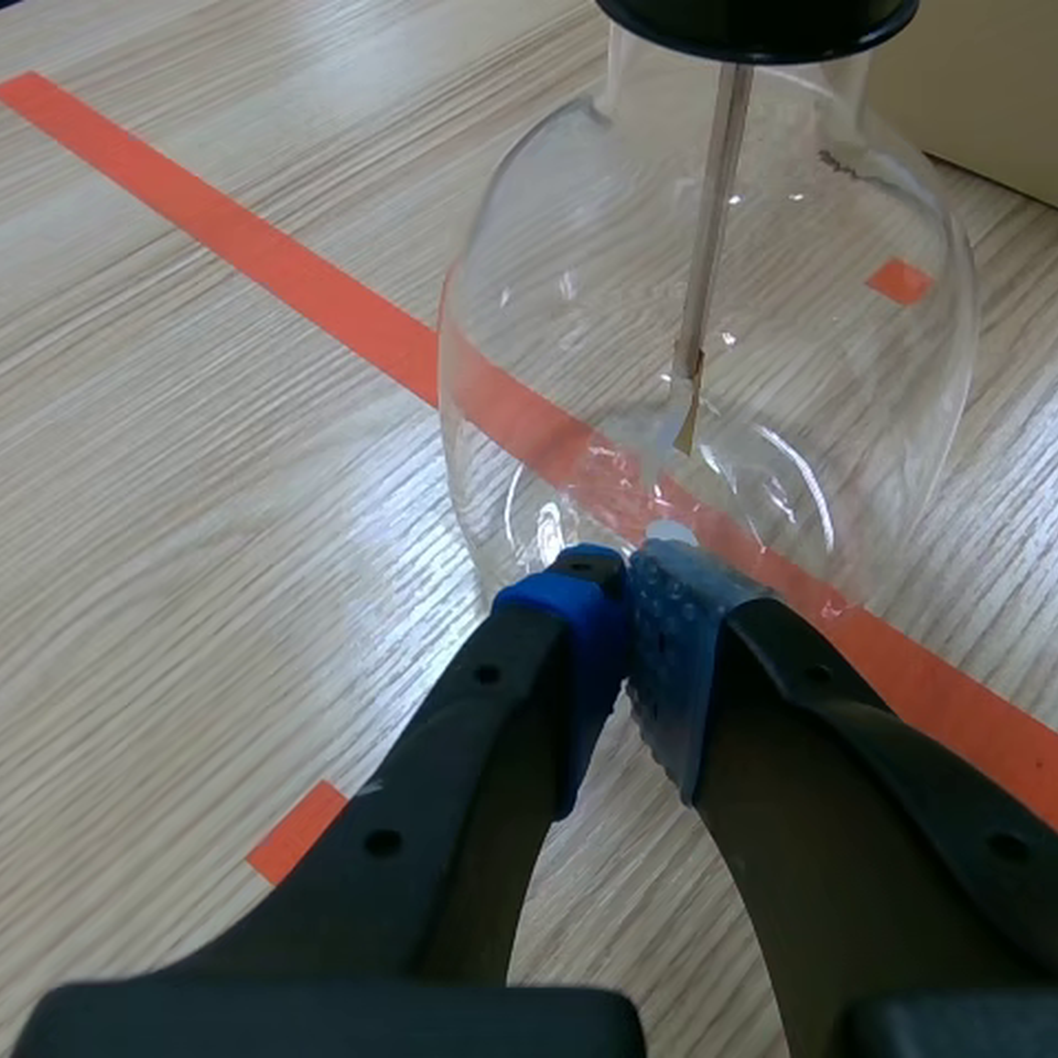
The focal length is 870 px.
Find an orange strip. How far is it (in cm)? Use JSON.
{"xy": [283, 843], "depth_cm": 16.1}
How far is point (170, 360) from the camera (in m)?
0.24
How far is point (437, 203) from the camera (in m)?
0.27
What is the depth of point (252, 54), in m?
0.34
